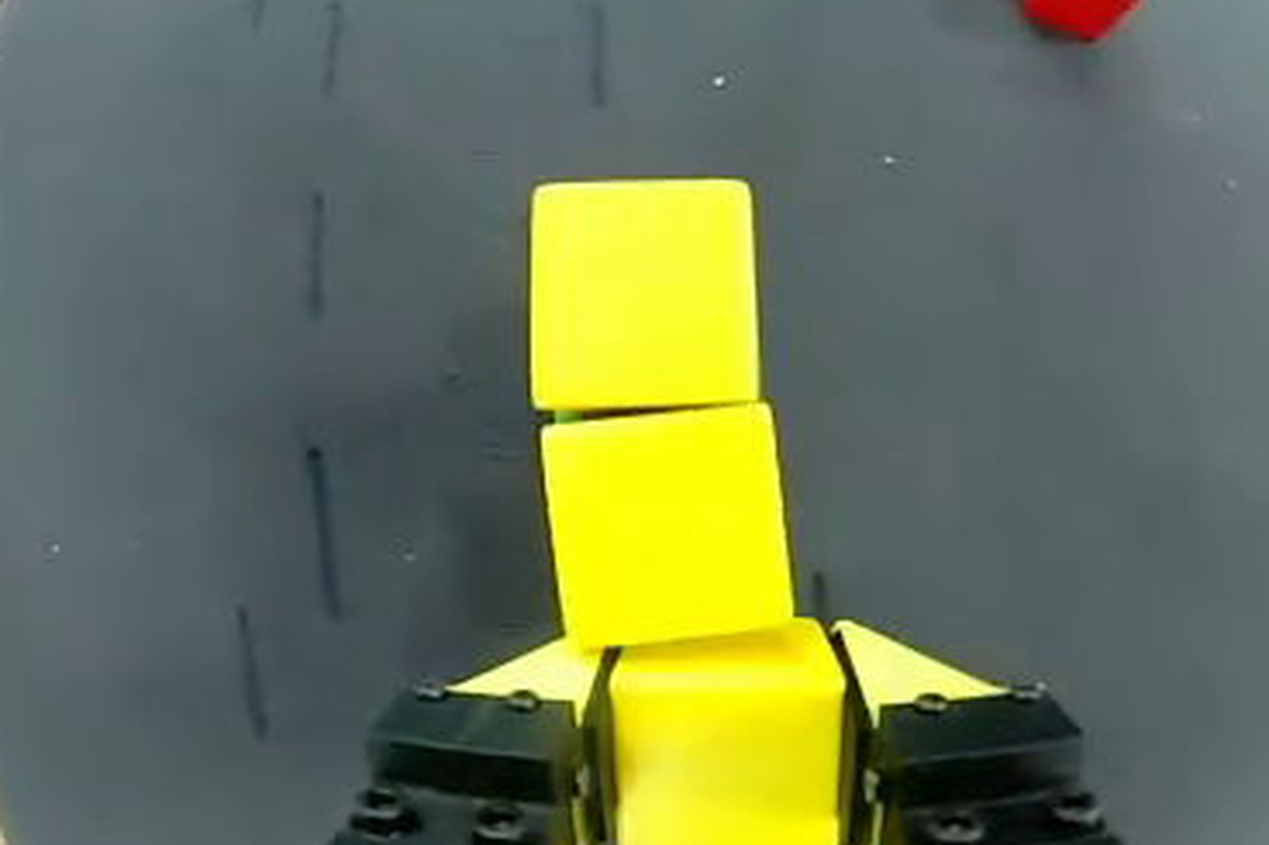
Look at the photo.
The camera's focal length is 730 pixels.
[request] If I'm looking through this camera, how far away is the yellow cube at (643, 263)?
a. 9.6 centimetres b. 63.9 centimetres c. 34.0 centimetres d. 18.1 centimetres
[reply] a
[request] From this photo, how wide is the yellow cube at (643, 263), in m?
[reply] 0.029 metres.
